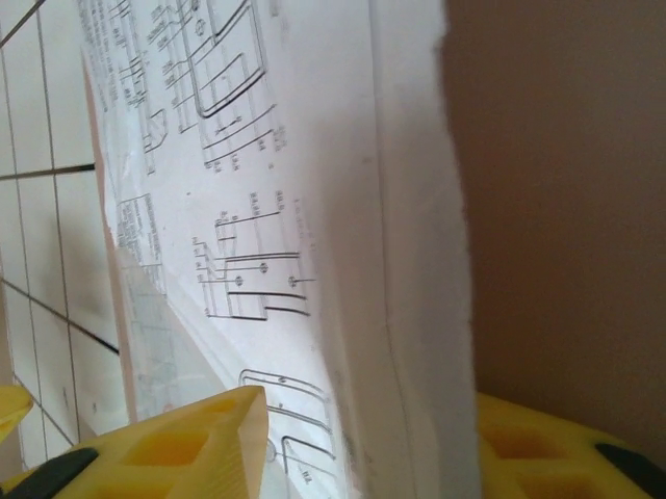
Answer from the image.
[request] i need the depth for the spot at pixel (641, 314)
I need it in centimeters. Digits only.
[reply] 6.6
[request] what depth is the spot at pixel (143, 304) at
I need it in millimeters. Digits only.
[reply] 180
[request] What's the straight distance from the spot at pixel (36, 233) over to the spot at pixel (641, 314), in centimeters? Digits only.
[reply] 36.8
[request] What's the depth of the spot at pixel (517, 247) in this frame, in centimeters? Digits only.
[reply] 7.8
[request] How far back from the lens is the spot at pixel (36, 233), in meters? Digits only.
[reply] 0.309
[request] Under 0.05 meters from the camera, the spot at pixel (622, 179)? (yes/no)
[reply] no
